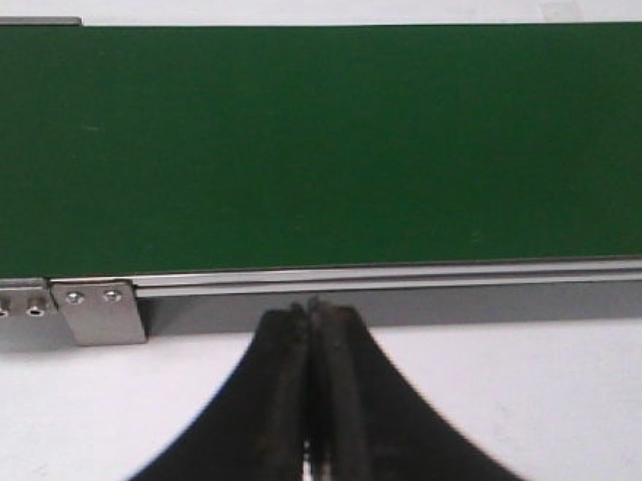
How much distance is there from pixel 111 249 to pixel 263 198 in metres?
0.071

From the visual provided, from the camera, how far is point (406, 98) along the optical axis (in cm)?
36.6

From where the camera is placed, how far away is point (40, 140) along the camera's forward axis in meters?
0.335

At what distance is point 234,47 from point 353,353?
0.993 ft

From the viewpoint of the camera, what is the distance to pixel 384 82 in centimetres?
37.1

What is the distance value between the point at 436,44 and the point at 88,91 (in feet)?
0.610

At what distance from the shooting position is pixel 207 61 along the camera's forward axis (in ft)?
1.206

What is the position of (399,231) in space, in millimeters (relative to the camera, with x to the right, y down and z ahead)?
(36, -4, 327)

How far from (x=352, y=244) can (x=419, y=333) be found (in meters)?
0.085

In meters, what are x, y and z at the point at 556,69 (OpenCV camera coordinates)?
(0.127, -0.092, 0.385)

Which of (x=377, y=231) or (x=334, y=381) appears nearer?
(x=334, y=381)

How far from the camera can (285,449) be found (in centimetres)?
8.0

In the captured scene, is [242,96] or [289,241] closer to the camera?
[289,241]

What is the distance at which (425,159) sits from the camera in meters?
0.348

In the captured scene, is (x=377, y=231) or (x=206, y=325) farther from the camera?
(x=206, y=325)

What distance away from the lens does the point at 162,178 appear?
1.084 feet

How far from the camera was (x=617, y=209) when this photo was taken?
34.2 centimetres

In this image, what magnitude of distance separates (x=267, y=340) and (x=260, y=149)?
24.5cm

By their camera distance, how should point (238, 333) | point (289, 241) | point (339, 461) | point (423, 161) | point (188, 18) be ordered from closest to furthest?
point (339, 461), point (289, 241), point (423, 161), point (238, 333), point (188, 18)

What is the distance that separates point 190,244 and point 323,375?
223 mm

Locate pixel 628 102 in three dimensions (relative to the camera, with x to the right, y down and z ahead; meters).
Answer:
(0.161, -0.072, 0.376)

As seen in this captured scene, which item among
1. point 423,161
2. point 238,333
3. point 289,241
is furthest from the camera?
point 238,333

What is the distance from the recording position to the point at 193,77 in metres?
0.362
